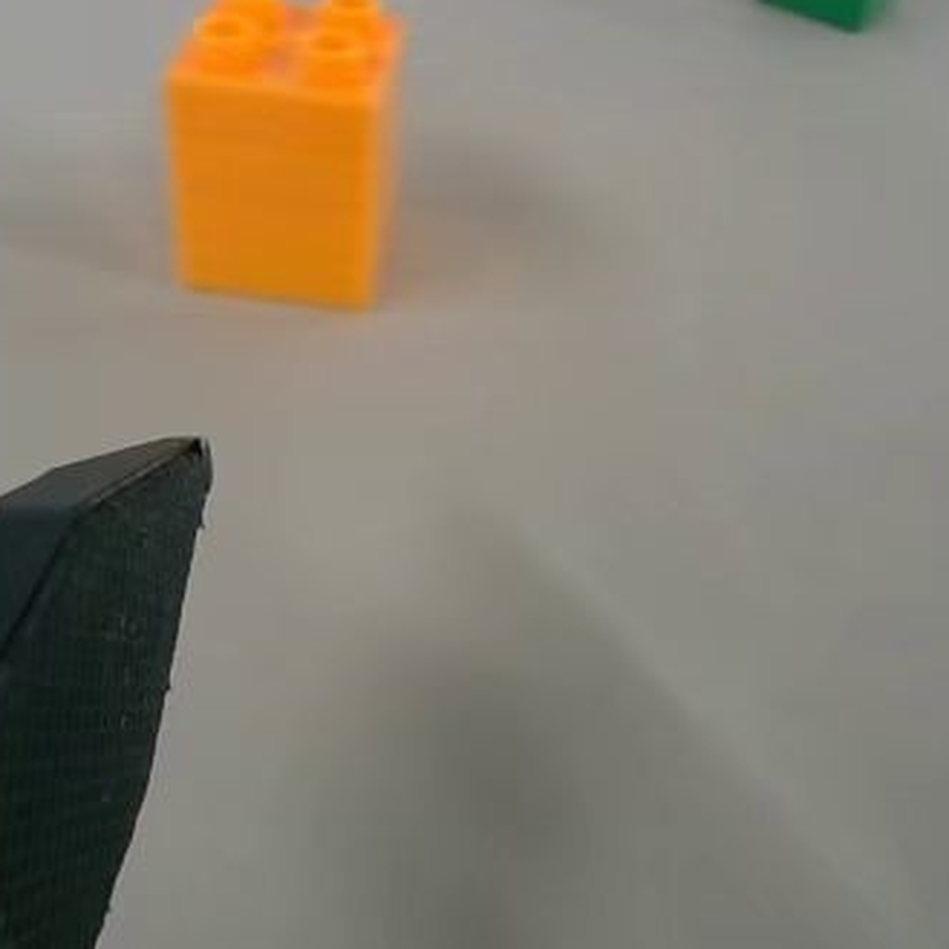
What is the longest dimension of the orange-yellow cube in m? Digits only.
0.050

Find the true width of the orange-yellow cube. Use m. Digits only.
0.035

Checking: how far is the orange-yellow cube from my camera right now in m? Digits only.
0.173

